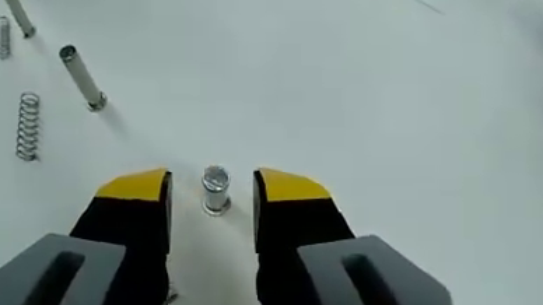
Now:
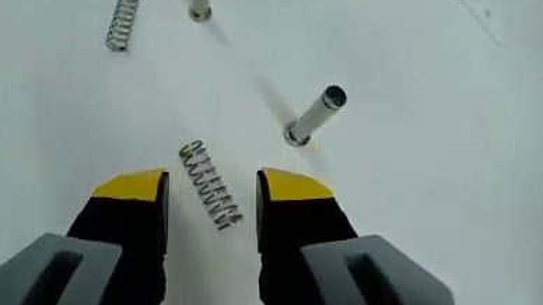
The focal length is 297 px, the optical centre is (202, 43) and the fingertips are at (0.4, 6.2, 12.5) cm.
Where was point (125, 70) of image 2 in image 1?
[39, 175]
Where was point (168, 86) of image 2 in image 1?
[80, 184]
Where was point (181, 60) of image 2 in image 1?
[87, 156]
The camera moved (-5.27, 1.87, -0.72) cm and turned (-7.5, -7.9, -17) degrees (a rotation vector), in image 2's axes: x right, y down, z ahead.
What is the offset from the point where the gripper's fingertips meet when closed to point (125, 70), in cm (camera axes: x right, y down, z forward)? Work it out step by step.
In image 1: (39, 175)
Lens distortion: too large to triangulate
Depth ≈ 19.4 cm
Right of the camera ≈ -5.2 cm
Down from the camera ≈ 1.8 cm
From the fingertips = (right, down, depth) - fingertips = (-5.2, 1.8, 19.4) - (0.4, 6.2, 12.5) = (-5.6, -4.4, 6.9) cm
Is that point where the fingertips would close? no
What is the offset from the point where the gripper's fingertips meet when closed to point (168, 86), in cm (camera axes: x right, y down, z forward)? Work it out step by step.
In image 1: (80, 184)
Lens distortion: too large to triangulate
Depth ≈ 18.9 cm
Right of the camera = (x - centre x) · depth / focal length = (168 - 202) · 18.9 / 297 = -2.2 cm
Down from the camera = (y - centre y) · depth / focal length = (86 - 43) · 18.9 / 297 = 2.7 cm
From the fingertips = (right, down, depth) - fingertips = (-2.2, 2.7, 18.9) - (0.4, 6.2, 12.5) = (-2.6, -3.5, 6.4) cm
Is that point where the fingertips would close? no
